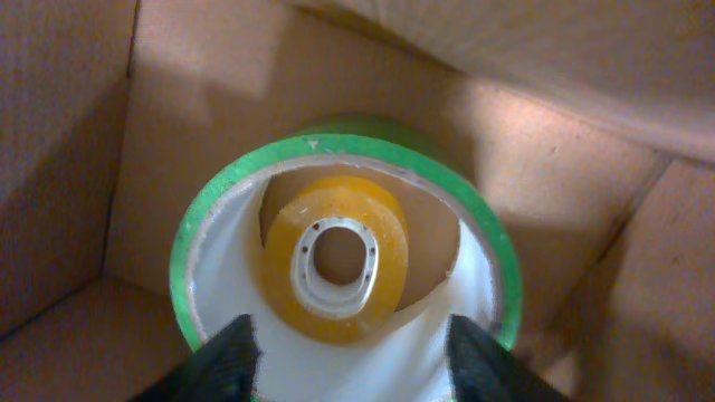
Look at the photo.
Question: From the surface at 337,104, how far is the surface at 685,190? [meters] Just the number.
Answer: 0.119

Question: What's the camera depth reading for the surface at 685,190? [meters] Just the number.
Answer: 0.119

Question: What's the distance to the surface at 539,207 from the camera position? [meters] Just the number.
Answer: 0.130

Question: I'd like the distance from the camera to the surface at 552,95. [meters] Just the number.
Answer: 0.117

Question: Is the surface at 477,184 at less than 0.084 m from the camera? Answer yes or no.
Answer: no

